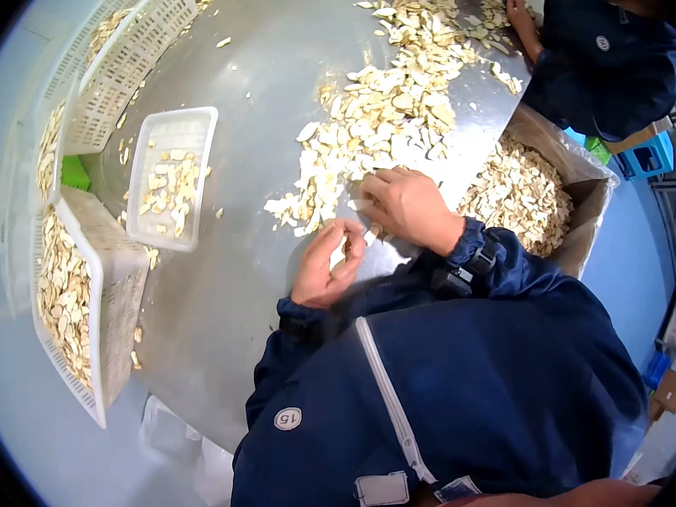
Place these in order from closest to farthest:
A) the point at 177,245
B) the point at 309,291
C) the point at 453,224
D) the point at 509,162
the point at 453,224
the point at 309,291
the point at 177,245
the point at 509,162

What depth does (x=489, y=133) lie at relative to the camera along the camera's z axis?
36.4 centimetres

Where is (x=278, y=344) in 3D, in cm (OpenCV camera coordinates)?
(-9.1, 13.8, 37.0)

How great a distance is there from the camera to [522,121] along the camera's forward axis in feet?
1.73

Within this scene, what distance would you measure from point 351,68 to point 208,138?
275 mm

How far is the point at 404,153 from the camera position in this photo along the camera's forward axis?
37.9cm

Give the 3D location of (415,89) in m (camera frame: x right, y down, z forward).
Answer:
(0.123, -0.264, 0.345)

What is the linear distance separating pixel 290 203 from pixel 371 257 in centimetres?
15.4

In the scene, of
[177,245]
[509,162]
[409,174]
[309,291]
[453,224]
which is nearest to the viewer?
[453,224]

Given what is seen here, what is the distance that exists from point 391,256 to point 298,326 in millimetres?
179

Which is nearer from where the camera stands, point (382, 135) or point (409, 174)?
point (409, 174)

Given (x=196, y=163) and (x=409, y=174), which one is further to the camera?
(x=196, y=163)

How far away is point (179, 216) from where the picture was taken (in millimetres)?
414

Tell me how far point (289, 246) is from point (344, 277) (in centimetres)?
11.4

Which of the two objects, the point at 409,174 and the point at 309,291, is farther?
the point at 309,291

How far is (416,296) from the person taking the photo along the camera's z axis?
357mm

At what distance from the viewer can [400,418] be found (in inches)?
6.38

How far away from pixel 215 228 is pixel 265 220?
101mm

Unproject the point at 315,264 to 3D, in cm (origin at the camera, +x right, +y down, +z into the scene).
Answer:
(-3.0, 1.5, 35.4)

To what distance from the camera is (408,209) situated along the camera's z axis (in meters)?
0.31

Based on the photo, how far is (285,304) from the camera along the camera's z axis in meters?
0.37

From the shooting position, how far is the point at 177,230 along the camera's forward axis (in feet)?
1.35

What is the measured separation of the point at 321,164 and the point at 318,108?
0.340 ft
